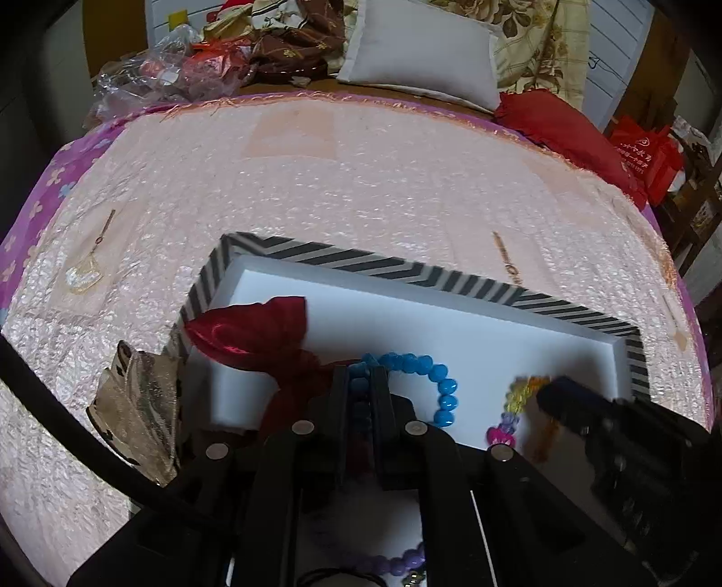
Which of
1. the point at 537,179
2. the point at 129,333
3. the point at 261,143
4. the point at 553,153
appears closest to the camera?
the point at 129,333

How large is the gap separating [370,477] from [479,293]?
12.1 cm

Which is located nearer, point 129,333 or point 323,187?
point 129,333

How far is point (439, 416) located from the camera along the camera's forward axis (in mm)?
137

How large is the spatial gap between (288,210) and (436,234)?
0.12 meters

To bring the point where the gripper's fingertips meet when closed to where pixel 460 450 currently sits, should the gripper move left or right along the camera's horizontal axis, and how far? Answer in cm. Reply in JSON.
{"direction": "right", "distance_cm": 3.0}

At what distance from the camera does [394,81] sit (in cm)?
47.9

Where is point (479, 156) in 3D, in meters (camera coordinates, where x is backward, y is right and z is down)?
(-0.294, 0.149, -0.187)

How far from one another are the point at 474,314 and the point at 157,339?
0.693 feet

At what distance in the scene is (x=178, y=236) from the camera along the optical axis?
18.7 centimetres

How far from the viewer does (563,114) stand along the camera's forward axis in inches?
15.46

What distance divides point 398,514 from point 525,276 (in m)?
0.20

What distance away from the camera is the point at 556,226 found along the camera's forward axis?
249 mm

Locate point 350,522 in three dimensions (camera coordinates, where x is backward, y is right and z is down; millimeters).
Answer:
(-109, -6, 112)

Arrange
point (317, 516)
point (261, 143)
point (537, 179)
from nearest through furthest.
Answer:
point (317, 516) < point (261, 143) < point (537, 179)

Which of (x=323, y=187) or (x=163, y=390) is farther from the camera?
(x=323, y=187)

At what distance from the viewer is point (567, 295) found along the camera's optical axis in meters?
0.20

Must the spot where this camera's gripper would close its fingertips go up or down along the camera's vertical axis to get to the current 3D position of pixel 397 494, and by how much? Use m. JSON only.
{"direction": "down", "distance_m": 0.065}

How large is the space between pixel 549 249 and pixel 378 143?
0.22 metres

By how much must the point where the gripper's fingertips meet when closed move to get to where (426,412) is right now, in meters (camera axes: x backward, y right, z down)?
(-0.012, 0.036, 0.025)

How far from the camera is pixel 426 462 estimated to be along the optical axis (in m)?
0.06

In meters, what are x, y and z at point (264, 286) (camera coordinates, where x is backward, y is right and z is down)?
(-0.167, -0.061, -0.011)

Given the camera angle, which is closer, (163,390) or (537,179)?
(163,390)

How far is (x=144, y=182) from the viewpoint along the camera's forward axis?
217mm

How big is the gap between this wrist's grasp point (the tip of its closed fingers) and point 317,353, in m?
0.03

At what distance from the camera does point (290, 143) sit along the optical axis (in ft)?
0.85

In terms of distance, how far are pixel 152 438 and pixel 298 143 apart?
0.964 feet
